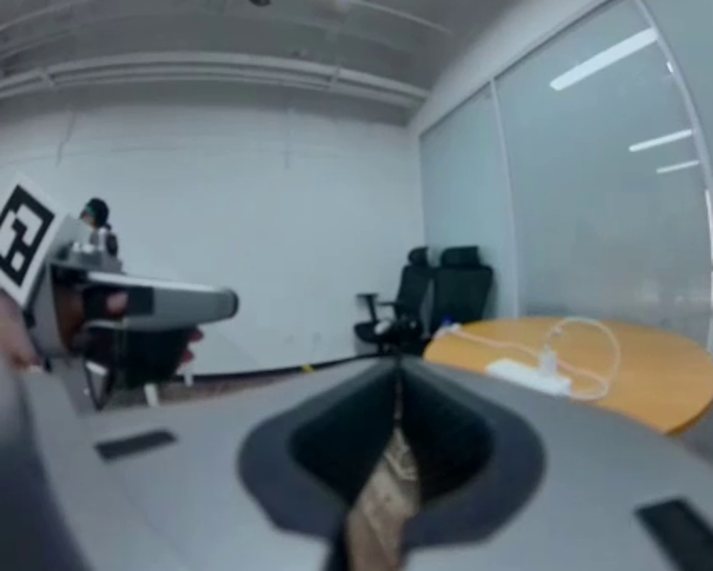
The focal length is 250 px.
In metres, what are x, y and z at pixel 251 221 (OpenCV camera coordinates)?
(-0.962, -0.551, 2.174)

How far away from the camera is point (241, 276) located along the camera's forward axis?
220.4 centimetres

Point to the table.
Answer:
(642, 378)

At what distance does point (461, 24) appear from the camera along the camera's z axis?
1273 millimetres

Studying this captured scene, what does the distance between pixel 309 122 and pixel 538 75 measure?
2.052 metres

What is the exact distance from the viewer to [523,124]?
1091mm

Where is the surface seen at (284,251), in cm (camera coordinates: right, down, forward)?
(-65.8, -29.9, 227.0)

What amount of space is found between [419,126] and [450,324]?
195.3 cm

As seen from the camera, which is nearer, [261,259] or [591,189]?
[591,189]

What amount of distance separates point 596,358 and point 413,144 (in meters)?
2.476

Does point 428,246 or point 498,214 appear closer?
point 498,214

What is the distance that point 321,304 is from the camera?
7.863 ft

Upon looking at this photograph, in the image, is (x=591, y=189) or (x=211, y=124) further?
(x=211, y=124)

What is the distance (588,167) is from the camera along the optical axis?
0.799m

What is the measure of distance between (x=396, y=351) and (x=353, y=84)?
241.1cm

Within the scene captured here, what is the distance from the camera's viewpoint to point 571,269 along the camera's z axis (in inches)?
39.64

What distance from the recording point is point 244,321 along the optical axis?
2.241 m

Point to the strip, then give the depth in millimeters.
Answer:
(533, 378), 527 millimeters

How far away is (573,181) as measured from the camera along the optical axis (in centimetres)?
89.7
